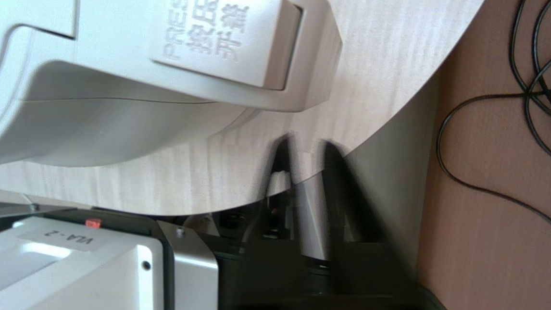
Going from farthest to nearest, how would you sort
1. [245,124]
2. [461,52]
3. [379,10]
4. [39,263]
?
[461,52], [39,263], [245,124], [379,10]

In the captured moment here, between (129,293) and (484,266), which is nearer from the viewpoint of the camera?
(129,293)

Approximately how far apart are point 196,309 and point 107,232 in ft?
0.471

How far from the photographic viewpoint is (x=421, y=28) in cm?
20.5

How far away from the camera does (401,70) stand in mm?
213

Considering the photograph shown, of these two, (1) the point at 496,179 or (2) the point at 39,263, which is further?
(1) the point at 496,179

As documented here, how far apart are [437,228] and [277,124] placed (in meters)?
0.418

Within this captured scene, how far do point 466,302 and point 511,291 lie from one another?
76mm

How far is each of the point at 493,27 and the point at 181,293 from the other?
1.833 feet

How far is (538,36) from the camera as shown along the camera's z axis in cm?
42.2

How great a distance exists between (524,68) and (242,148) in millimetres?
446

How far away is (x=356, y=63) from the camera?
22.0 cm

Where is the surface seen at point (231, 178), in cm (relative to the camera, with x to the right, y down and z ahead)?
(-3.7, 2.0, 26.5)

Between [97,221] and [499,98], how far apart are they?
1.935ft

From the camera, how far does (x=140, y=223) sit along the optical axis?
386 mm

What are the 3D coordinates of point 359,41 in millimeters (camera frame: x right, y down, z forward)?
(59, -80, 216)

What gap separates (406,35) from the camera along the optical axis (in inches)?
8.18

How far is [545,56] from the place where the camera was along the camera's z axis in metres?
0.425

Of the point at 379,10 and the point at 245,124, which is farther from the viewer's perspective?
the point at 245,124

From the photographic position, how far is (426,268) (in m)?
0.541

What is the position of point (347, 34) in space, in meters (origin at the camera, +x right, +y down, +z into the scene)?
(0.051, -0.085, 0.217)

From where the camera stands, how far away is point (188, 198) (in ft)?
0.919

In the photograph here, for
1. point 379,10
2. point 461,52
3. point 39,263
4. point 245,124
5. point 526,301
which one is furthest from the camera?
point 526,301
